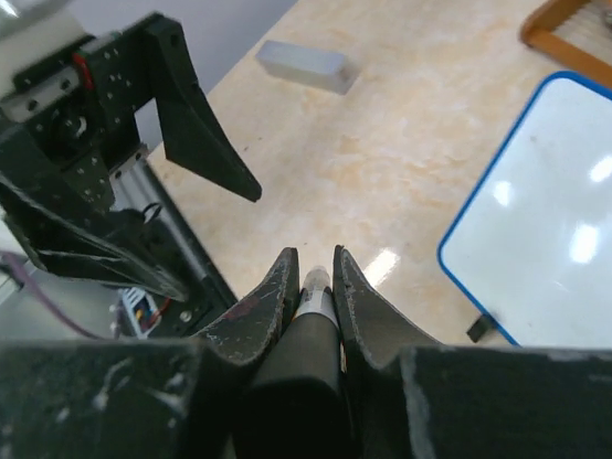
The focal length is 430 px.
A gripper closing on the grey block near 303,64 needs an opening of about 54 mm.
